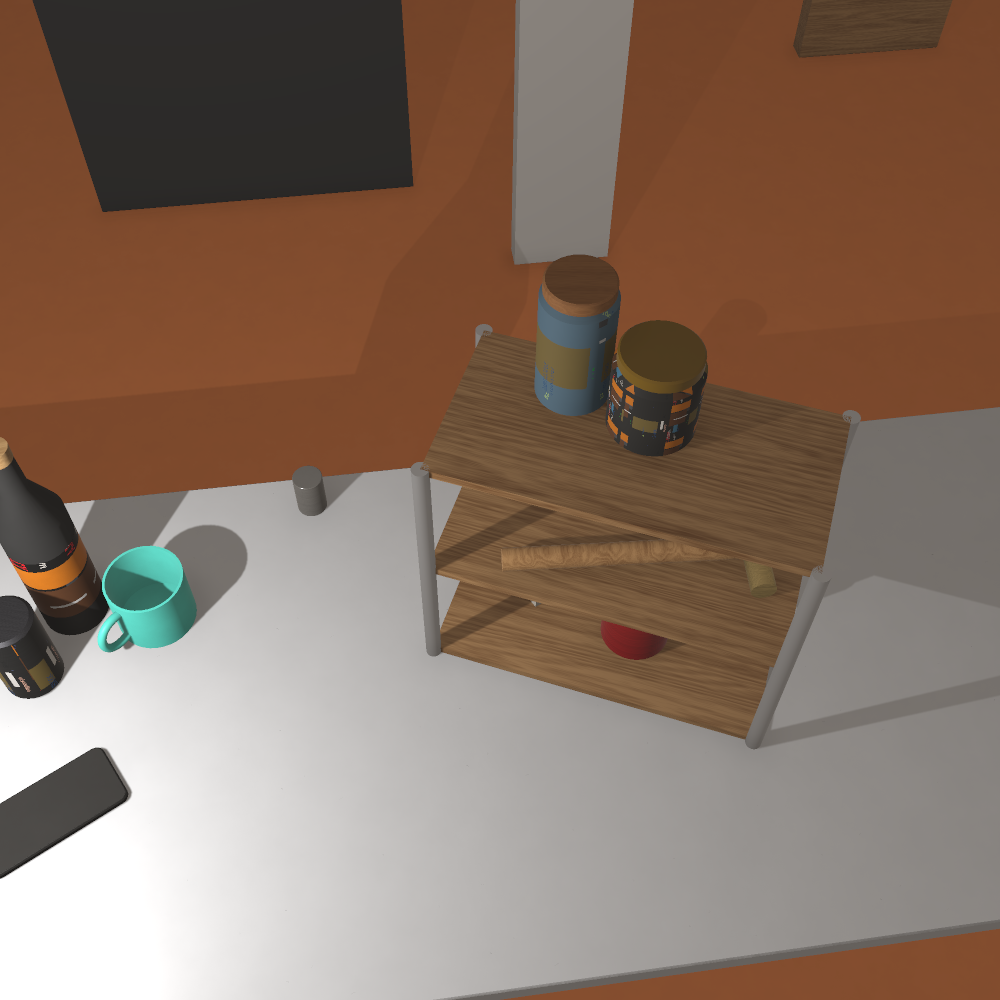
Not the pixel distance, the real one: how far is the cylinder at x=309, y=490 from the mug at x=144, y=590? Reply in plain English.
0.23 metres or so.
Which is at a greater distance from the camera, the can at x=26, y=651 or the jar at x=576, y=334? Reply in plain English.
The can is more distant.
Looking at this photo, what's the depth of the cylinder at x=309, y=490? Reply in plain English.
That's 1.46 metres.
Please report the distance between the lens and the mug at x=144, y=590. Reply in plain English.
It's about 1.43 metres away.
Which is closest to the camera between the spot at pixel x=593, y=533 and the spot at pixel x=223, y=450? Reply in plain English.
It looks like the spot at pixel x=593, y=533 is nearer.
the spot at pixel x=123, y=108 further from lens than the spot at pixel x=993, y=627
Yes.
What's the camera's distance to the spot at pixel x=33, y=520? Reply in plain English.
1.24 metres or so.
